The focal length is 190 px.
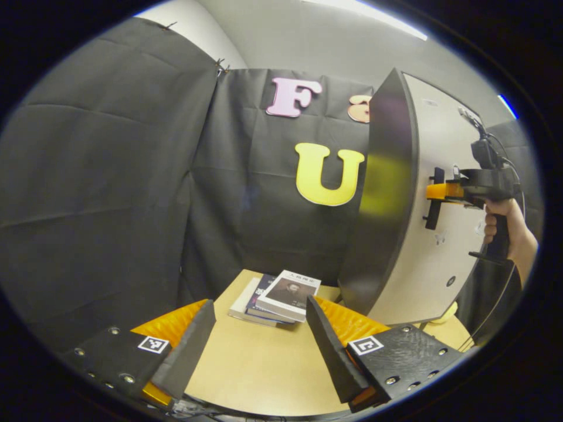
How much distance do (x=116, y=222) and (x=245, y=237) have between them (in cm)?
62.3

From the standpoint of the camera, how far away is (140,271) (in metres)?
0.572

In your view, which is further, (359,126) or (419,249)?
(359,126)

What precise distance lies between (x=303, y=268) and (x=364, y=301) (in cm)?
53.1

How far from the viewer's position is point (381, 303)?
395 mm

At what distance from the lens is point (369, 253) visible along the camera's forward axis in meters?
0.518

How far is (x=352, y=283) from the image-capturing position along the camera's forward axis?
0.578m

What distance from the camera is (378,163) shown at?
57.5 centimetres

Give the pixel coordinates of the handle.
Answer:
[433, 215]

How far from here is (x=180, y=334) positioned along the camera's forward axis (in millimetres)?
76

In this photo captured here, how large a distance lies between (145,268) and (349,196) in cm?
101.0

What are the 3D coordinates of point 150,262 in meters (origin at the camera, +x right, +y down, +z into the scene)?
(-0.550, 0.252, 0.624)

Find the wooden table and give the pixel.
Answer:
(256, 369)

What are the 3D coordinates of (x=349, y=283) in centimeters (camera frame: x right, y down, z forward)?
(25.5, 29.4, 60.4)

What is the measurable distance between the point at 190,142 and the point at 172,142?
0.397 feet

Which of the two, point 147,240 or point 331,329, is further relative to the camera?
point 147,240

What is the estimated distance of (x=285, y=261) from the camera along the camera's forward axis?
952 mm

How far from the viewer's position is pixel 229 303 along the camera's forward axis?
61.5cm

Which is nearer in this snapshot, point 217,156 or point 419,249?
point 419,249
